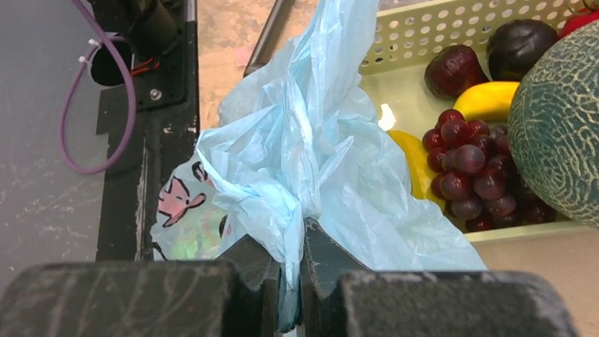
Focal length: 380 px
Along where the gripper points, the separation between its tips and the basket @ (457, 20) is 9.5 in.
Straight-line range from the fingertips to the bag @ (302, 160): 1.8 in.
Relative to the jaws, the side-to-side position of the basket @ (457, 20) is 6.1 in to the right.
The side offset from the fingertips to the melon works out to 5.4 in to the right.
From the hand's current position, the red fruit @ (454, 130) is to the right.
